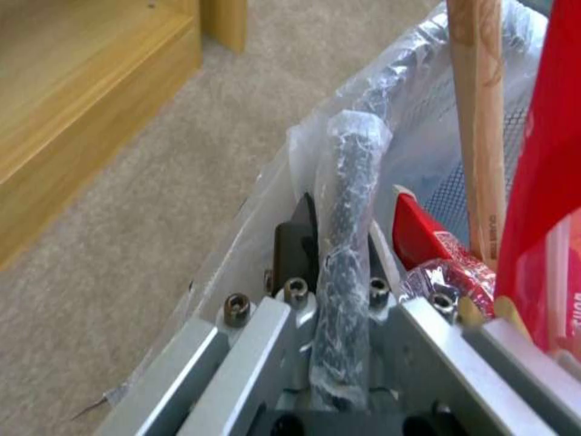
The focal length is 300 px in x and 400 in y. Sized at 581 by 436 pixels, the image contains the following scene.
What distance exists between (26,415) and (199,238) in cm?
24.7

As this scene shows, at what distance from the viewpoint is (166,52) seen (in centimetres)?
51.9

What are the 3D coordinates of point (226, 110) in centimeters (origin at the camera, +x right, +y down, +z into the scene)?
(-12.9, -16.1, 59.0)

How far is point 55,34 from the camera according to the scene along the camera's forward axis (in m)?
0.46

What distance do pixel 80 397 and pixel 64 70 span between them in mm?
345

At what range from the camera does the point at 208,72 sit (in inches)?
24.70

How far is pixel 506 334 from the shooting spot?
0.248ft

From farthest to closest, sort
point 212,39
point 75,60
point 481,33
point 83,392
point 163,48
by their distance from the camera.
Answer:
point 212,39
point 163,48
point 75,60
point 83,392
point 481,33

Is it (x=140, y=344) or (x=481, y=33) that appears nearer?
(x=481, y=33)

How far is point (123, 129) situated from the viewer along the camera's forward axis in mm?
488

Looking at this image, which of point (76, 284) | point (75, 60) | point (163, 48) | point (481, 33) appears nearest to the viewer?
point (481, 33)

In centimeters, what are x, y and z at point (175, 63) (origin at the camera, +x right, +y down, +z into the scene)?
(-21.5, -21.6, 55.2)

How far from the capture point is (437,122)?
15.4 cm

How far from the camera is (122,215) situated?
451 millimetres

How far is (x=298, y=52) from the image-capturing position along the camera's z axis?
723 millimetres

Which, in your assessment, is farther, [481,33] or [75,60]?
[75,60]

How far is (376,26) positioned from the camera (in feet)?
2.79

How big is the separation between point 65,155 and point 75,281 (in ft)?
0.43

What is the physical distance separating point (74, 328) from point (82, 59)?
301 mm

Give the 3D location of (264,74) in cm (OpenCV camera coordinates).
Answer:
(-5.8, -24.0, 66.1)

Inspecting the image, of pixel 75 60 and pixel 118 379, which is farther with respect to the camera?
pixel 75 60

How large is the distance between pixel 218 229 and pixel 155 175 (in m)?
0.13

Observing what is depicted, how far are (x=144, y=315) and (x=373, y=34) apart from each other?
0.78 meters
